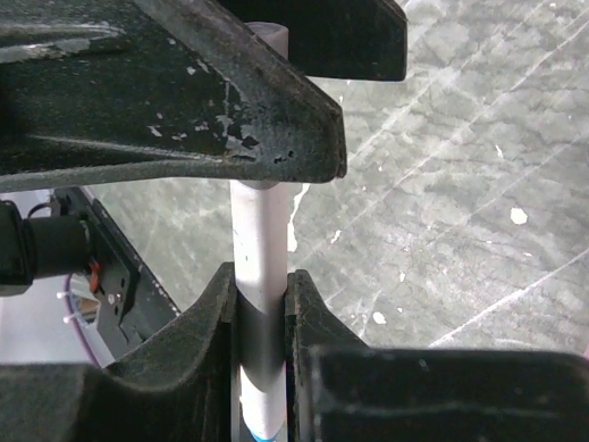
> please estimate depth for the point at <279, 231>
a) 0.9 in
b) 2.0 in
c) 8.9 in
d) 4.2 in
d
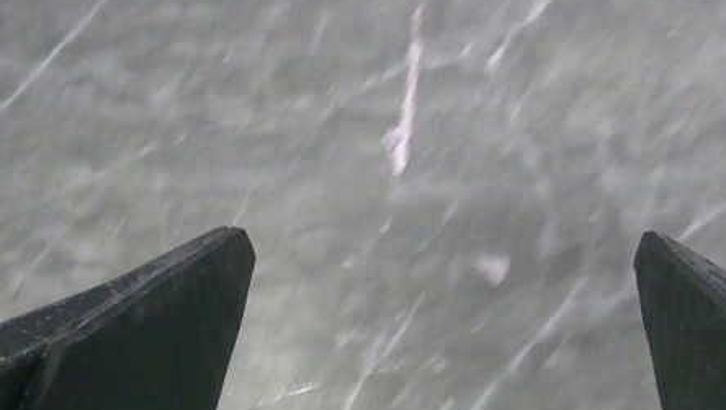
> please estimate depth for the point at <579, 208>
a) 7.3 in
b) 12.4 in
b
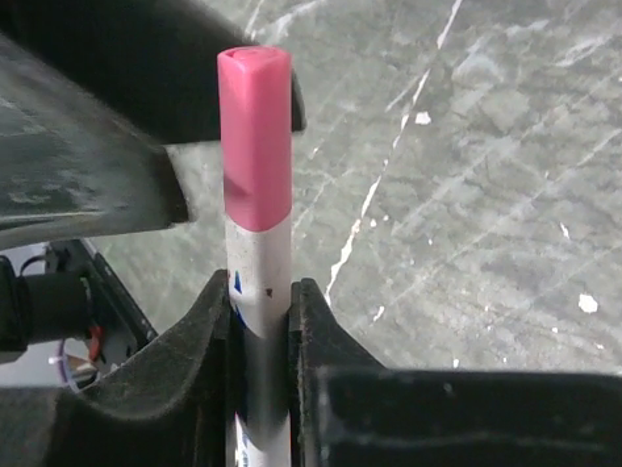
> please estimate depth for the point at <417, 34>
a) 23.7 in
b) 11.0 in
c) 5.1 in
b
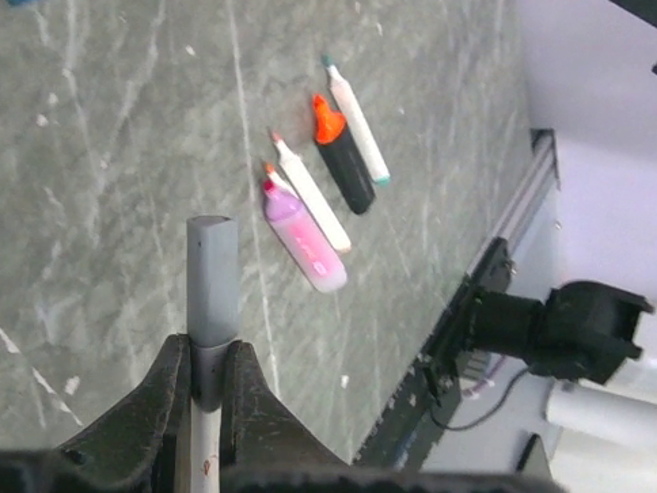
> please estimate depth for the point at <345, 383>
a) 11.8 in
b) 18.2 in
b
